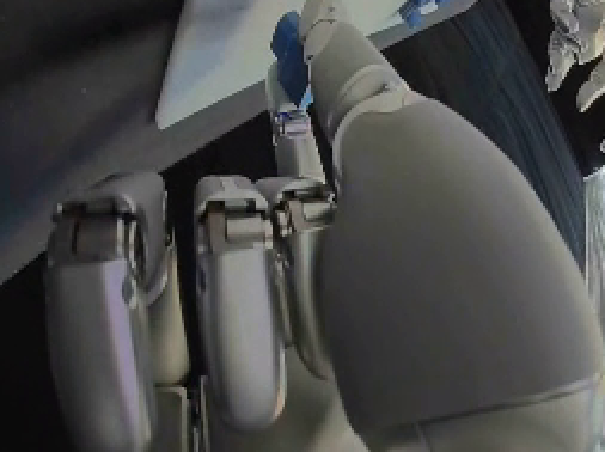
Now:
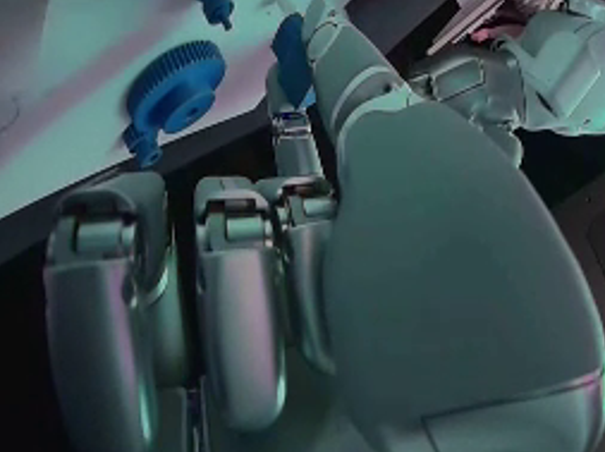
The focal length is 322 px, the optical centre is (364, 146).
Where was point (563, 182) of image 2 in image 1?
out of view
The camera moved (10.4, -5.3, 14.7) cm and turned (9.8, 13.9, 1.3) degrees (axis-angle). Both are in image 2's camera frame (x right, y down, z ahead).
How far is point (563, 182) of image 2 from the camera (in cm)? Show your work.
Same point in image 1: out of view, so can't triangulate
Depth ≈ 237.0 cm
